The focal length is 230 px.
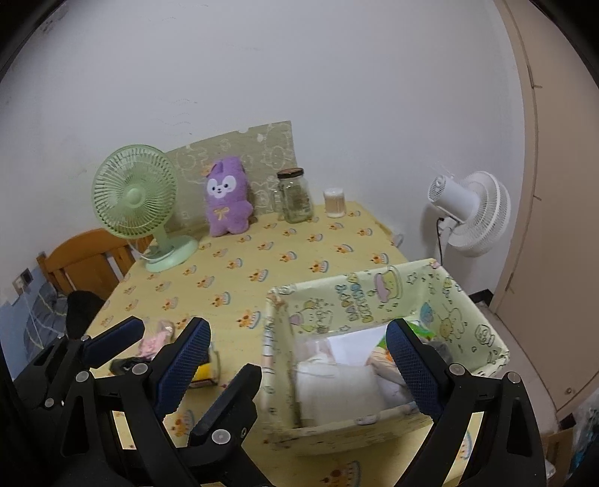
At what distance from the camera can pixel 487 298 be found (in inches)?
40.28

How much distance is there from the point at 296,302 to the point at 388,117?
652 millimetres

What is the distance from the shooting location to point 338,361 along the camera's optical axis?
24.2cm

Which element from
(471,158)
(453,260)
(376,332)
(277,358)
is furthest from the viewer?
(453,260)

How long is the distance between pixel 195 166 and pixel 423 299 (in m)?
0.687

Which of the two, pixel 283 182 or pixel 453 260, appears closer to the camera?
pixel 283 182

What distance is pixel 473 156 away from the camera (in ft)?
2.073

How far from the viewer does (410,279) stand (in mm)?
239

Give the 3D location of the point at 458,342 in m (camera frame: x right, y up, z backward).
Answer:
(0.160, -0.085, -0.178)

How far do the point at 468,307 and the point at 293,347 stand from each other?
186 mm

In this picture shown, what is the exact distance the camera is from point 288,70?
500 millimetres

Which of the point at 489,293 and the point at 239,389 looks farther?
the point at 489,293

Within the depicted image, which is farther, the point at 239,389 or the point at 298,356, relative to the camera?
the point at 298,356

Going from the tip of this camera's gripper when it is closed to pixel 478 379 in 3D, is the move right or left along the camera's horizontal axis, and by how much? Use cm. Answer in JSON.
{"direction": "right", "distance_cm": 6.4}

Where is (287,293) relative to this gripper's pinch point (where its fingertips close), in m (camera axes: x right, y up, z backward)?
(-0.011, -0.001, -0.106)

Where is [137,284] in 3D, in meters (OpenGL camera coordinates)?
(-0.407, -0.069, -0.481)

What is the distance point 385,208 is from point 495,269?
86.4 cm

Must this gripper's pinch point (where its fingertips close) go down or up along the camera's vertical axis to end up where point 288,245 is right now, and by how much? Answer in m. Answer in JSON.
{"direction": "up", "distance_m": 0.061}

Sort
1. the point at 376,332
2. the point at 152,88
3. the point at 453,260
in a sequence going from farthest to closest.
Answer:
the point at 453,260 > the point at 152,88 > the point at 376,332

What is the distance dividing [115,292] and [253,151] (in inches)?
21.90

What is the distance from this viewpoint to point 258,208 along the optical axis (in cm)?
71.2

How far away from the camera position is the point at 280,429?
4.59 inches

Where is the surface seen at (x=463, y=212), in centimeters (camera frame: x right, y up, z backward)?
(49.2, 13.0, -54.7)

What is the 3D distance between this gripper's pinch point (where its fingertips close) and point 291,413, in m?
0.091

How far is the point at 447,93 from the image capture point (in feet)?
1.701

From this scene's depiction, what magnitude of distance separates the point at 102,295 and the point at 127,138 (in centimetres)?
72.3

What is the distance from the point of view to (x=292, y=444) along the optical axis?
11.1 centimetres
